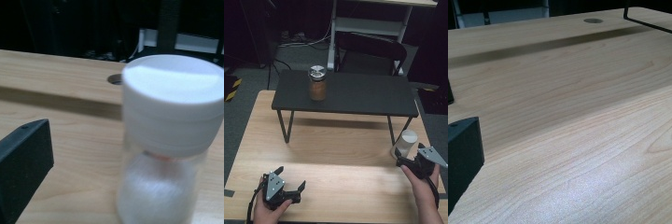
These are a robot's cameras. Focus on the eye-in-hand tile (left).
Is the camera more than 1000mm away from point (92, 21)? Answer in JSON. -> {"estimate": true}
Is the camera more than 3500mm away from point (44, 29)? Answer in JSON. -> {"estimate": false}
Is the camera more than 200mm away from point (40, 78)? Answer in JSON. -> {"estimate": true}
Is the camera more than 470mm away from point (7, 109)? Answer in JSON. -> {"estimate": false}
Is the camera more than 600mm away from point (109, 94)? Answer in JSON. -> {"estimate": false}
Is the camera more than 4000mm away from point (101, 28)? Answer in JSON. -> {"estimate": false}
